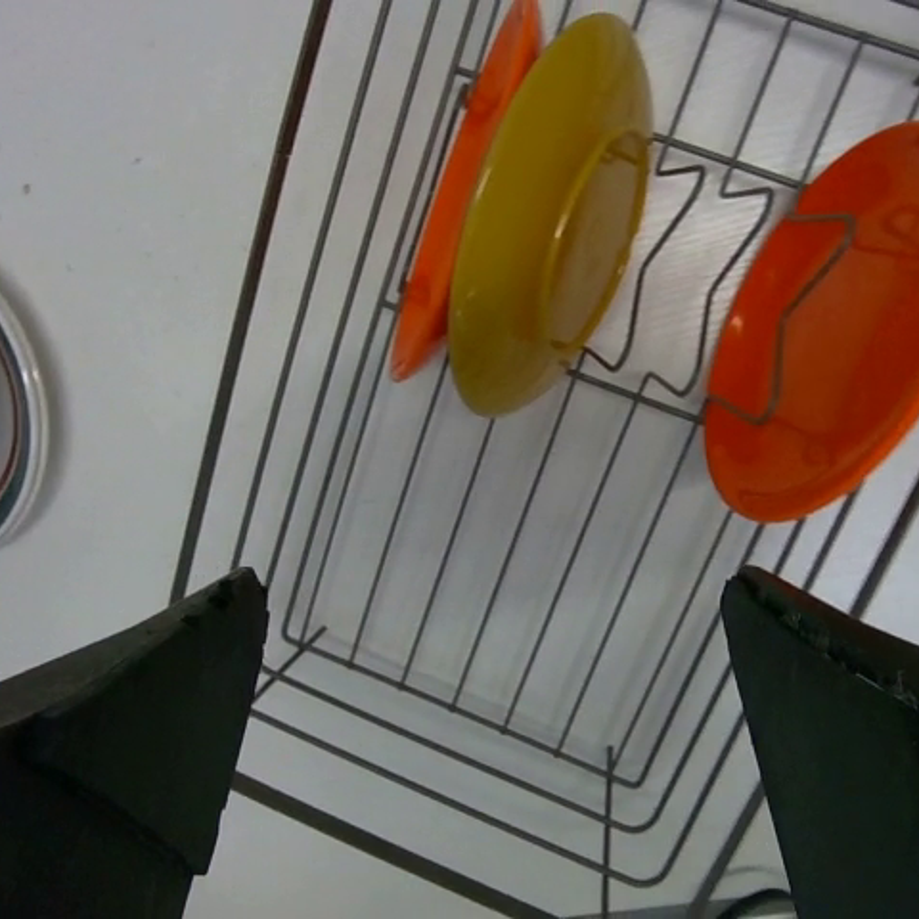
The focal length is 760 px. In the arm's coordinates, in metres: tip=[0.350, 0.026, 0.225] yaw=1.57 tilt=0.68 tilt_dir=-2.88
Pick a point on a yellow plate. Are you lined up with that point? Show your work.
Yellow plate: at (558, 201)
Spot straight below the gripper: (591, 425)
Offset right in the image: about -0.001 m
Offset up in the image: about 0.089 m
Image right, in the arm's axes = (cos(yaw), sin(yaw)) = (cos(1.57), sin(1.57)) = (0.001, 1.000)
Image up, in the arm's axes = (-sin(yaw), cos(yaw)) = (-1.000, 0.001)
Move = offset right * image right + offset up * image up = -0.001 * (0.001, 1.000) + 0.089 * (-1.000, 0.001) = (-0.089, -0.001) m
Target = tip + move = (0.350, 0.026) + (-0.089, -0.001) = (0.261, 0.025) m
Distance to move = sqrt((-0.089)^2 + (-0.001)^2) = 0.089 m
Lined up (within 0.02 m)? 0.089 >= 0.02, so no
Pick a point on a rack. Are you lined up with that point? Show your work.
Rack: at (494, 588)
Spot straight below the gripper: (591, 425)
Offset right in the image: about -0.050 m
Offset up in the image: about -0.088 m
Image right, in the arm's axes = (cos(yaw), sin(yaw)) = (cos(1.57), sin(1.57)) = (0.001, 1.000)
Image up, in the arm's axes = (-sin(yaw), cos(yaw)) = (-1.000, 0.001)
Move = offset right * image right + offset up * image up = -0.050 * (0.001, 1.000) + (-0.088) * (-1.000, 0.001) = (0.088, -0.050) m
Target = tip + move = (0.350, 0.026) + (0.088, -0.050) = (0.438, -0.024) m
Distance to move = sqrt(0.088^2 + (-0.050)^2) = 0.101 m
Lined up (within 0.02 m)? 0.101 >= 0.02, so no
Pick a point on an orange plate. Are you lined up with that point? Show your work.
Orange plate: at (851, 362)
Spot straight below the gripper: (591, 425)
Offset right in the image: about 0.095 m
Offset up in the image: about 0.037 m
Image right, in the arm's axes = (cos(yaw), sin(yaw)) = (cos(1.57), sin(1.57)) = (0.001, 1.000)
Image up, in the arm's axes = (-sin(yaw), cos(yaw)) = (-1.000, 0.001)
Move = offset right * image right + offset up * image up = 0.095 * (0.001, 1.000) + 0.037 * (-1.000, 0.001) = (-0.037, 0.095) m
Target = tip + move = (0.350, 0.026) + (-0.037, 0.095) = (0.313, 0.121) m
Distance to move = sqrt((-0.037)^2 + 0.095^2) = 0.102 m
Lined up (within 0.02 m)? 0.102 >= 0.02, so no
